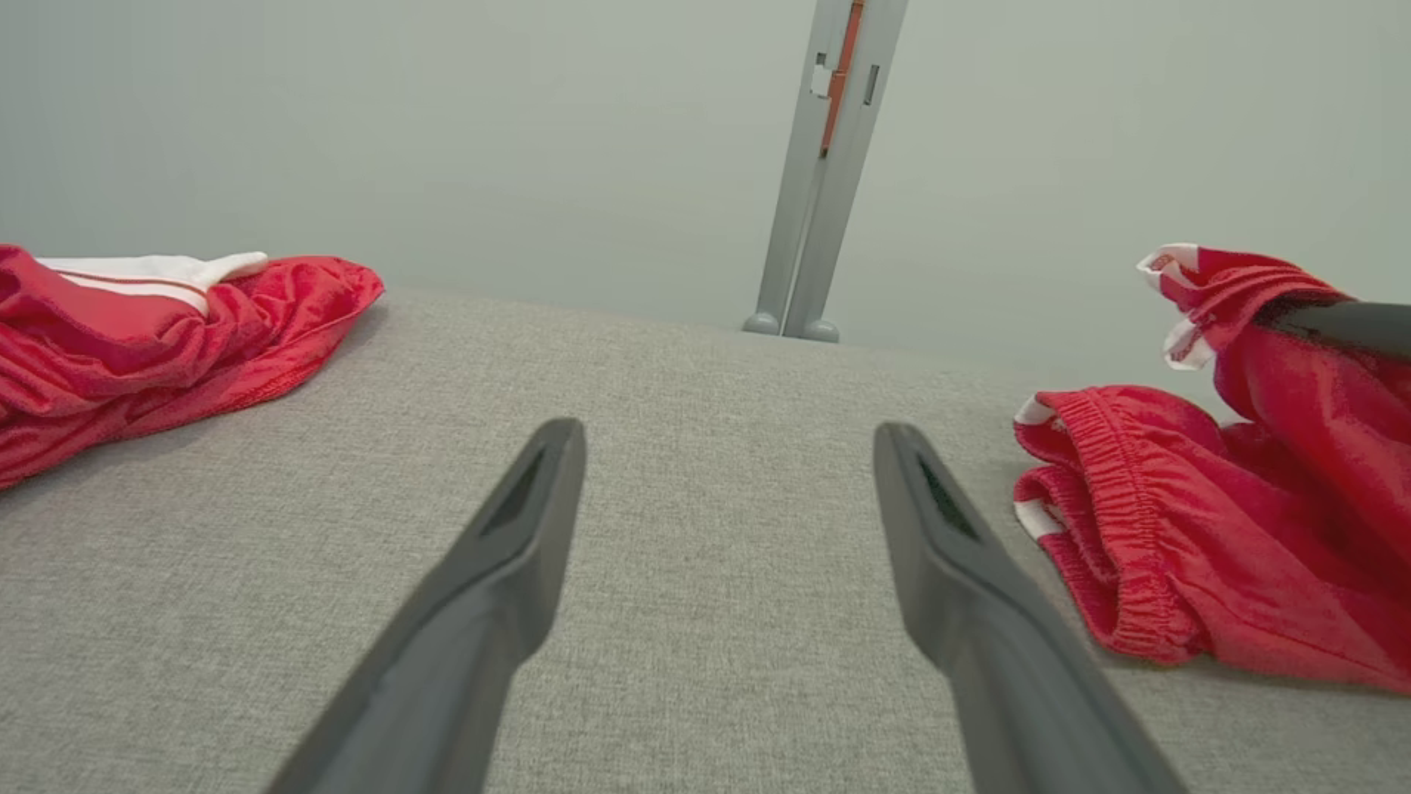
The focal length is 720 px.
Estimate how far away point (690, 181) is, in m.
0.712
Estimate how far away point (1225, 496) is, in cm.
25.3
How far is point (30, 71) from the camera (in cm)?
62.2
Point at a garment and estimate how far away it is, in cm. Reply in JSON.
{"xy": [1296, 562], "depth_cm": 23.8}
